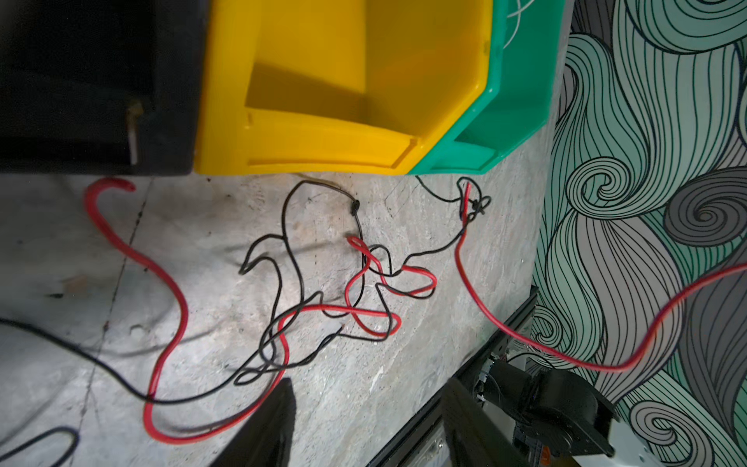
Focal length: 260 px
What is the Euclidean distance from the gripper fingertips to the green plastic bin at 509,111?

234 millimeters.

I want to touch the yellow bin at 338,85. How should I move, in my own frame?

Left by 16 millimeters, up by 95 millimeters, forward by 120 millimeters.

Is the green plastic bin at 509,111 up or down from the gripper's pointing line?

Up.

